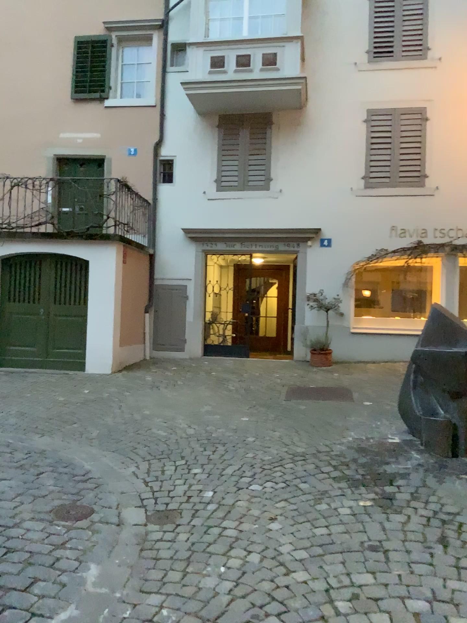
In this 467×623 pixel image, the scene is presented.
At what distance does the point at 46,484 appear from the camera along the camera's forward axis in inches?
146

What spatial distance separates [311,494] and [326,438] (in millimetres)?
1233

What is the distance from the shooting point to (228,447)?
455 centimetres

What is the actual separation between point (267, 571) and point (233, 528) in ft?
1.72

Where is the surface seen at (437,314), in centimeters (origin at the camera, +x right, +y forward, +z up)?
(186, 468, -8)

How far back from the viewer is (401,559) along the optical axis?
2574 millimetres

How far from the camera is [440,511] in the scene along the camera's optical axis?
3096mm

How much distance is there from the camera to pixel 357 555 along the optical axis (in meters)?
2.63

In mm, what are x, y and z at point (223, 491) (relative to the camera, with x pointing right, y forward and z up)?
(-61, 3582, -1294)

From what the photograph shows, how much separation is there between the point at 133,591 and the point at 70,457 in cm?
212

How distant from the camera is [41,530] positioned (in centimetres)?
296

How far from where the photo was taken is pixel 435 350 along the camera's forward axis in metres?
4.16

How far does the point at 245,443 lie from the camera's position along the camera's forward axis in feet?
15.3

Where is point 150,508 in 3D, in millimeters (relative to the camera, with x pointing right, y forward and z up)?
(-530, 3352, -1321)

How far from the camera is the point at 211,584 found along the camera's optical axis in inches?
96.4
